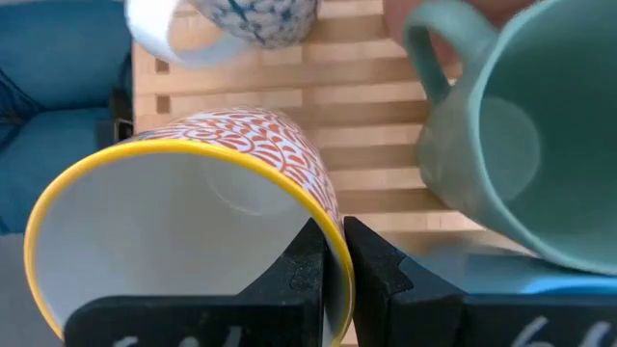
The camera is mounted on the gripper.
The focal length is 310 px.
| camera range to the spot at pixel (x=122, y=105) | 0.346 m |
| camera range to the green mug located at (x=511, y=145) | 0.179 m |
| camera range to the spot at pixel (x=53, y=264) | 0.096 m |
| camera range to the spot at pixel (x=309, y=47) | 0.194 m |
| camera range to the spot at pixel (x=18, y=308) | 1.043 m |
